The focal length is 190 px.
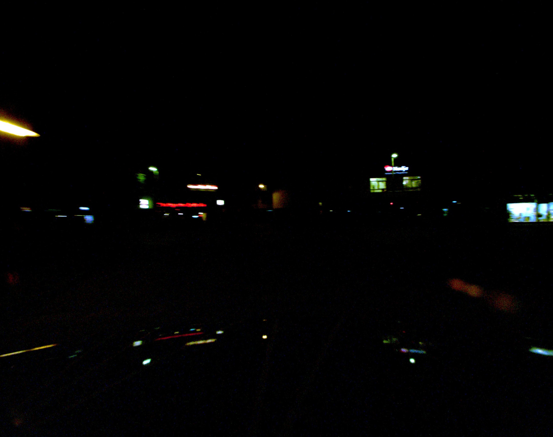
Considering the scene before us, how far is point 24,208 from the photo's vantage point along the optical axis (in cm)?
3288

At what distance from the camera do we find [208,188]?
3387cm

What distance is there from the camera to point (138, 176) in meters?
23.6

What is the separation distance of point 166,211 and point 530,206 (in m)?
48.3

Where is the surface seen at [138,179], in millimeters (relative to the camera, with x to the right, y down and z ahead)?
(-17149, -5123, 24031)

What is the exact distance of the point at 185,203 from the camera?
31.9 m

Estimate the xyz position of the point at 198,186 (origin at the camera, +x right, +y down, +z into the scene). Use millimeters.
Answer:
(-13313, -5794, 32730)

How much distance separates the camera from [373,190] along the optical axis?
2529cm

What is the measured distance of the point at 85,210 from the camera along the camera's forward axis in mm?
30690

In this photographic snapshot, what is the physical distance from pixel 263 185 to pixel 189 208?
1579cm

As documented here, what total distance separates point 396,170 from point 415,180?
103 inches

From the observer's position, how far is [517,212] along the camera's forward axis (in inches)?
935

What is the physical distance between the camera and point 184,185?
105 ft

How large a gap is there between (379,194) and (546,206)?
18576mm

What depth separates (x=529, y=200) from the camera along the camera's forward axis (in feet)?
87.8

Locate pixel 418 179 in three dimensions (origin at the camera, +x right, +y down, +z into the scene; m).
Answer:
(17.86, -5.16, 24.54)
